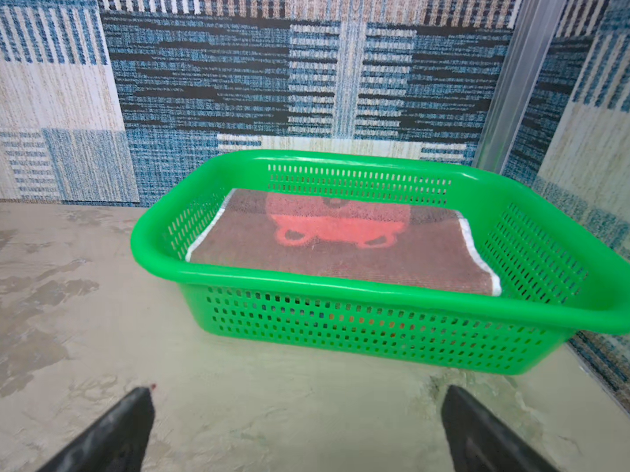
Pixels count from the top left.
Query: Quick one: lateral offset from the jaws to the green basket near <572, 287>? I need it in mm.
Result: 225mm right
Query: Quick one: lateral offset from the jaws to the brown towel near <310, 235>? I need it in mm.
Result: 15mm right
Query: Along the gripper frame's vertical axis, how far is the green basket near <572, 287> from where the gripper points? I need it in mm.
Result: 55mm down
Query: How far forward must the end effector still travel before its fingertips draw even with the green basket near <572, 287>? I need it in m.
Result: around 0.136m
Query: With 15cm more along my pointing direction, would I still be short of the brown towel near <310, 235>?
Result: yes
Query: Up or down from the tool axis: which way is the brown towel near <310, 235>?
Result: down
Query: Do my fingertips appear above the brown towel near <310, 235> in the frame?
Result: no
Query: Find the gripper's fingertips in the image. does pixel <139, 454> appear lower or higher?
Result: lower
